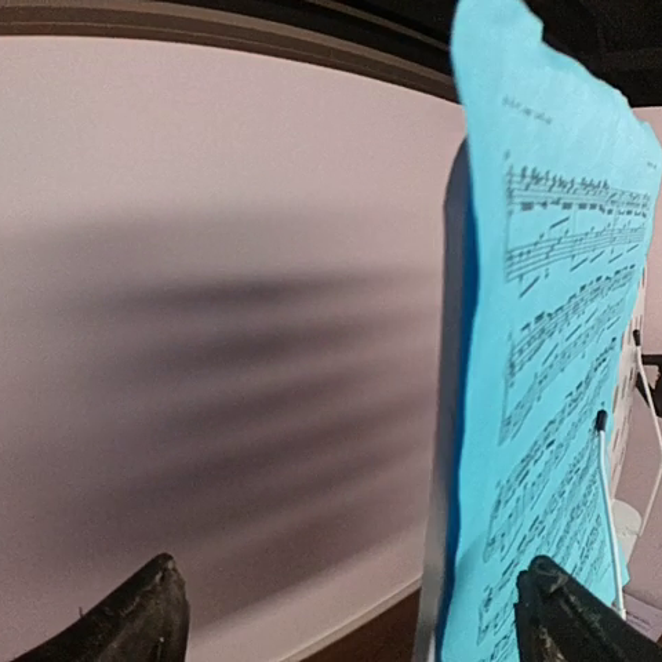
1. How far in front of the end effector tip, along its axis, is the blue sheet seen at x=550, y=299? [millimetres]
Looks like 55 mm.
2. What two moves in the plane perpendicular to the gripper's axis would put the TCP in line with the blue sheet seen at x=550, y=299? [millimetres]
The gripper should go 56 mm to the right and 48 mm up.
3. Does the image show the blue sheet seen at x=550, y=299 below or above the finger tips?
In the image, the blue sheet seen at x=550, y=299 is above the finger tips.
